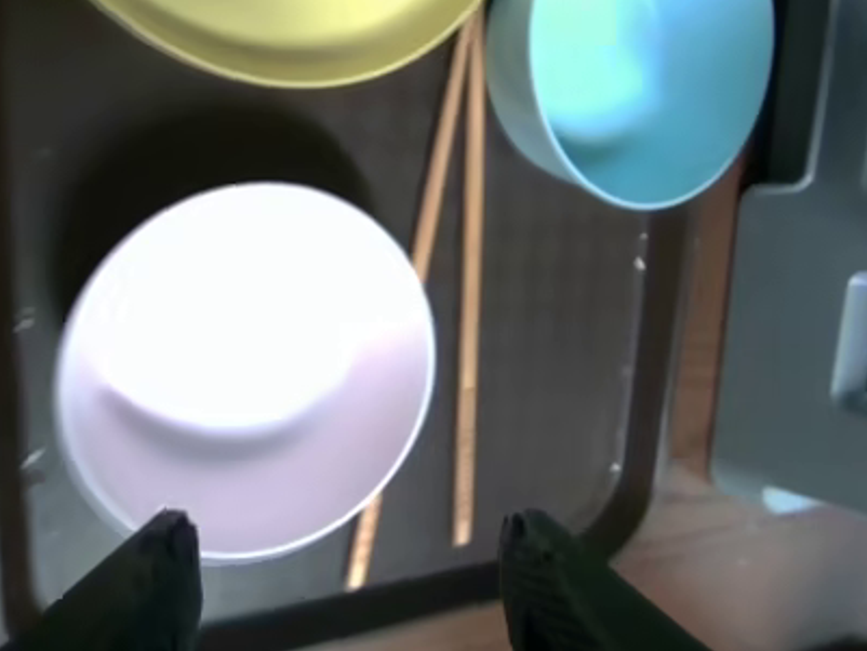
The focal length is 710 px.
Question: Could you work out the full three-part move from my fingertips to the black tray at (130, 130)?
A: left: 7.1 centimeters, then up: 2.0 centimeters, then forward: 16.2 centimeters B: right: 7.1 centimeters, then up: 2.0 centimeters, then forward: 16.2 centimeters
Answer: A

Question: Could you work out the full three-part move from my fingertips to the bowl at (630, 16)?
A: left: 12.2 centimeters, then down: 4.9 centimeters, then forward: 25.2 centimeters B: right: 12.2 centimeters, then down: 4.9 centimeters, then forward: 25.2 centimeters C: right: 12.2 centimeters, then up: 4.9 centimeters, then forward: 25.2 centimeters D: left: 12.2 centimeters, then up: 4.9 centimeters, then forward: 25.2 centimeters
Answer: C

